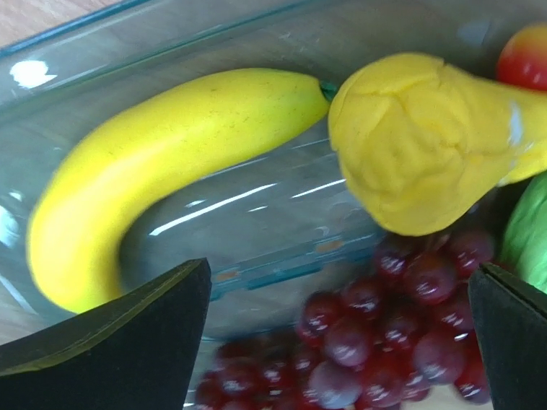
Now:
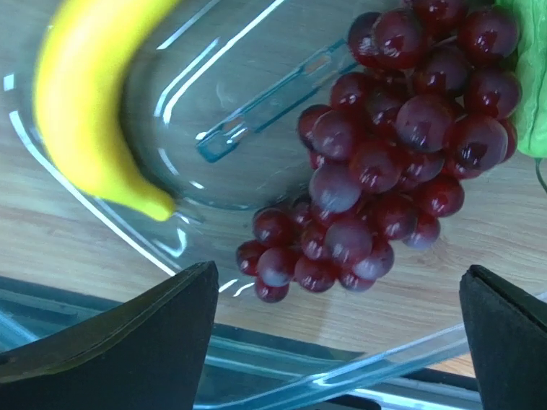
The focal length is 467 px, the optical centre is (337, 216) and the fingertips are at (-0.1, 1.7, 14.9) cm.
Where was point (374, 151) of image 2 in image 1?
[387, 368]
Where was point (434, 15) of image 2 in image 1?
[462, 261]
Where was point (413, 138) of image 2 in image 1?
[429, 370]
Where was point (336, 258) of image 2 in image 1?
out of view
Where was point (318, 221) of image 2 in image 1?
[303, 399]
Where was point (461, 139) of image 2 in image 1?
[466, 379]
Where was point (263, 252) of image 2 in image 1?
[227, 402]
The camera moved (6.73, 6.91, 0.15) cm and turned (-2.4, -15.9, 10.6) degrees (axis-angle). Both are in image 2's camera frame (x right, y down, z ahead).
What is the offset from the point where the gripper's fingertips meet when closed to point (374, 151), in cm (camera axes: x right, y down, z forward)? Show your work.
Same point in image 1: (387, 368)
Lens distortion: small
Without the rotation = (387, 368) rotated by (2.4, 15.9, -10.6) degrees = (552, 333)
Disparity in y = 333 - 151 = 182 px
Pixels from centre = 333 - 216 = 117 px
Depth = (focal length * move down - pixels from centre * move ahead) / disparity = (467 * 6.91 - 117 * 0.15) / 182 = (3226.97 - 17.55) / 182 = 3209.42 / 182 = 17.6 cm
Right of the camera = (x - centre x) * depth / focal length = (374 - 337) * 17.6 / 467 = 1.4 cm
Down from the camera = (y - centre y) * depth / focal length = (151 - 216) * 17.6 / 467 = -2.4 cm
Offset = (right, down, depth) - fingertips = (1.4, -2.4, 17.6) - (-0.1, 1.7, 14.9) = (1.5, -4.1, 2.7) cm
Between the fingers? no
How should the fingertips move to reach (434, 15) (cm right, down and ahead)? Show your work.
Same point in image 1: (462, 261)
Lens distortion: small
Without the rotation = (462, 261) rotated by (2.4, 15.9, -10.6) degrees = (621, 206)
Disparity in y = 206 - 15 = 191 px
Pixels from centre = 206 - 216 = -10 px
Depth = (focal length * move down - pixels from centre * move ahead) / disparity = (467 * 6.91 - (-10) * 0.15) / 191 = (3226.97 - (-1.5)) / 191 = 3228.47 / 191 = 16.9 cm
Right of the camera = (x - centre x) * depth / focal length = (434 - 337) * 16.9 / 467 = 3.5 cm
Down from the camera = (y - centre y) * depth / focal length = (15 - 216) * 16.9 / 467 = -7.3 cm
Offset = (right, down, depth) - fingertips = (3.5, -7.3, 16.9) - (-0.1, 1.7, 14.9) = (3.6, -9.0, 2.0) cm
Between the fingers? no
